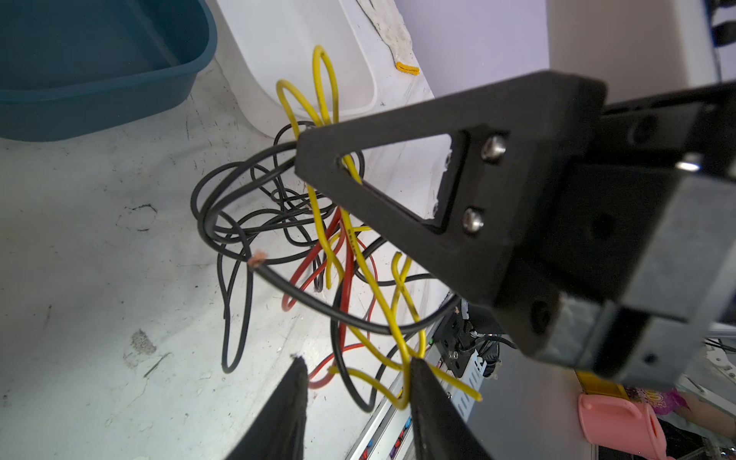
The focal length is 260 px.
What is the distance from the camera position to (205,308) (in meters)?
0.206

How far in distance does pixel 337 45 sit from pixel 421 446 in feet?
1.247

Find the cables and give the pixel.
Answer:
(318,222)

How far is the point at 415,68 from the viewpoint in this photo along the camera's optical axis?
0.517m

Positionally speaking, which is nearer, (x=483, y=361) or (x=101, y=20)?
(x=101, y=20)

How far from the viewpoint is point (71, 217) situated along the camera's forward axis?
172mm

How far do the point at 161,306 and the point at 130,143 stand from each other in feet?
0.396

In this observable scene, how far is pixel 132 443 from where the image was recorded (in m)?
0.164

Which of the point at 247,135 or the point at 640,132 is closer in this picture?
the point at 640,132

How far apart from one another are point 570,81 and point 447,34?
2.057 ft

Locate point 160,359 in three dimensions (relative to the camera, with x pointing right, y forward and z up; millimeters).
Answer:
(-141, 182, -88)

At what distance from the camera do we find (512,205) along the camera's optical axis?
0.075 meters

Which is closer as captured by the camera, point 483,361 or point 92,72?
point 92,72

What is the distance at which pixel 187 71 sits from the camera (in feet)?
0.586

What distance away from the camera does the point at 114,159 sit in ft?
0.635

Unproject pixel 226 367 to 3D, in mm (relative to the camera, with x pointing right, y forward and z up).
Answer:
(-106, 204, -104)

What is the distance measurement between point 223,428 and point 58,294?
5.39 inches

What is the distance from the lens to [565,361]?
0.063 m
